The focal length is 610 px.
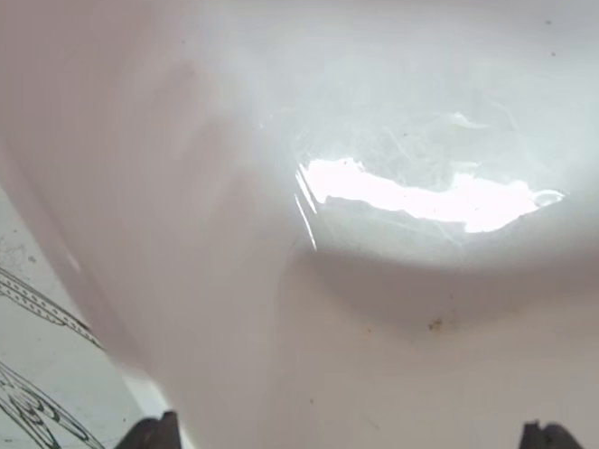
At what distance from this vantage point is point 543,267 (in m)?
0.168

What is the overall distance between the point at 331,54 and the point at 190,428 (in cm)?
8.2

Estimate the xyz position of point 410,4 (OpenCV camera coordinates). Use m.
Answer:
(0.027, -0.049, 0.137)

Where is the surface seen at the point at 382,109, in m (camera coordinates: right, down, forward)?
(0.022, -0.028, 0.152)

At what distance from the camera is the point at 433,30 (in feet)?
0.457

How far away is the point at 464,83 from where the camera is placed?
0.475ft

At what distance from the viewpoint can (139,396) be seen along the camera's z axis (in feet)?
0.386

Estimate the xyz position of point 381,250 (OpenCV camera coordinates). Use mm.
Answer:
(24, 6, 174)

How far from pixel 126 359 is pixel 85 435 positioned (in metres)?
0.128

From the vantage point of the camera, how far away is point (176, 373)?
12.3 cm

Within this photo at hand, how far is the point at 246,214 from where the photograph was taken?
0.572ft

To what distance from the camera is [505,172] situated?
155 millimetres

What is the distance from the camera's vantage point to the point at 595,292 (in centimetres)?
17.0

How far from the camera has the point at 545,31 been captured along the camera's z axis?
0.443ft

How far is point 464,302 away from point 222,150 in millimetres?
80

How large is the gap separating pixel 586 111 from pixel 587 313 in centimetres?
5.9

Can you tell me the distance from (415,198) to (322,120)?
0.105 feet
